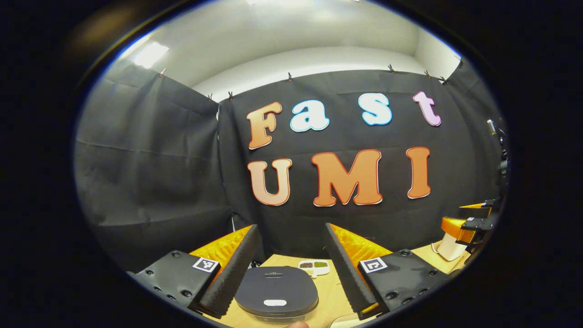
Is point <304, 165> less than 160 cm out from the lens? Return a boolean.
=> True
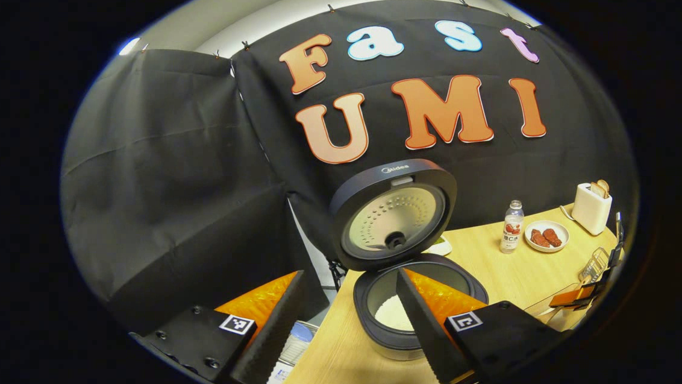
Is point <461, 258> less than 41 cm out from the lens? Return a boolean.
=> False
